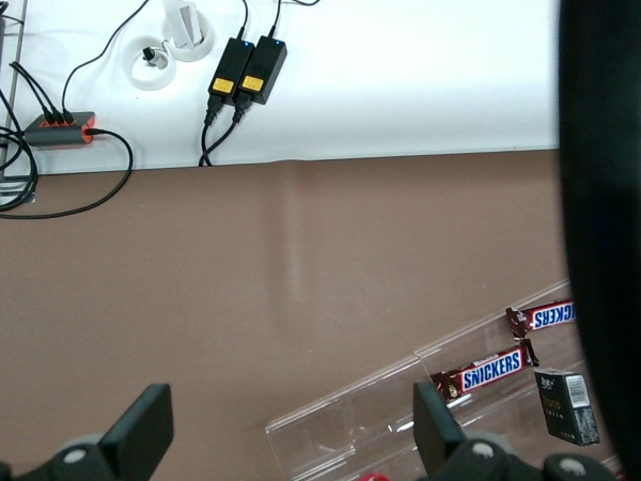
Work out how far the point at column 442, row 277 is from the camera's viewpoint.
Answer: about 60.0 cm
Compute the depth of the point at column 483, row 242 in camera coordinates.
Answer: about 61.4 cm
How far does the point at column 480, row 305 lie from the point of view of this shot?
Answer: about 58.8 cm
